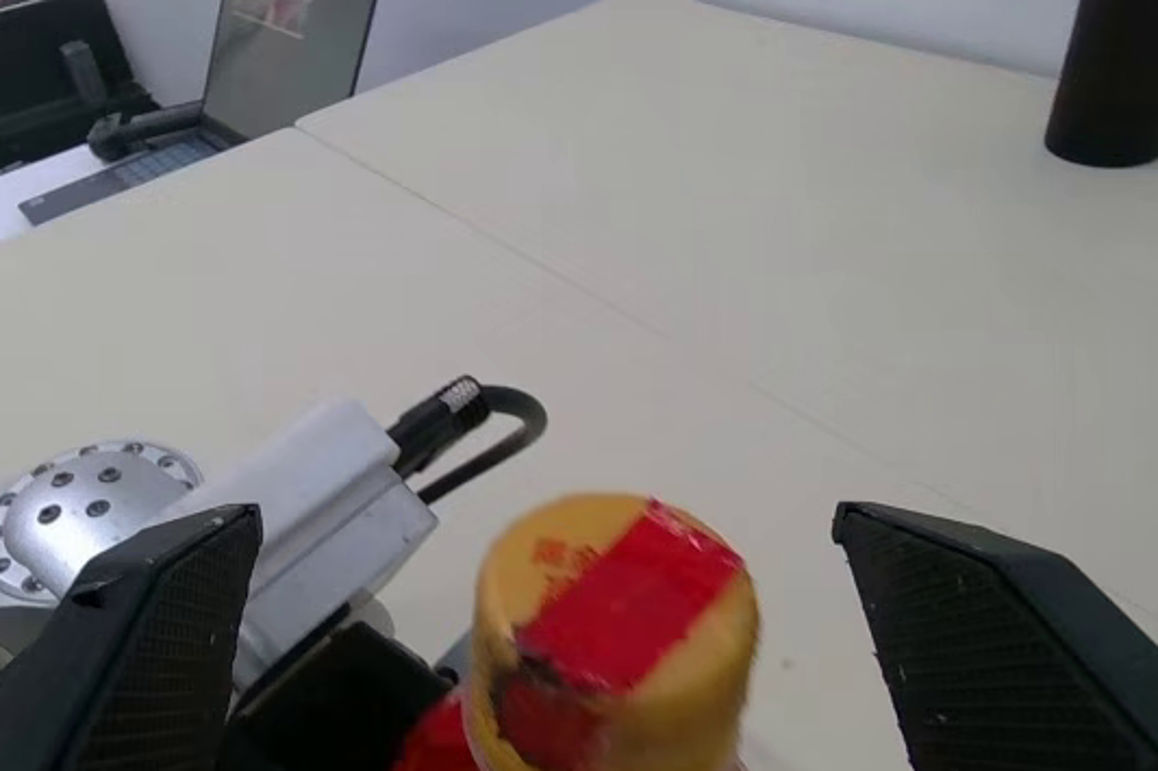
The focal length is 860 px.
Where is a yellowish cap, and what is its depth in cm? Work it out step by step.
Pixel: (613, 643)
Edges: (475, 645), (747, 678)
Size in the image = sqrt((747 - 475)^2 + (678 - 645)^2) = 274 px
True size: about 2.7 cm
Distance = focal length * true size / size in the image = 860 * 2.7 / 274 = 8.5 cm
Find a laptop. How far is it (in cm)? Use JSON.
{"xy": [294, 22], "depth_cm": 101.6}
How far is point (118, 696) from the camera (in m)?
0.065
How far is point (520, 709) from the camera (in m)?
0.077
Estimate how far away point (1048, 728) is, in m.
0.067
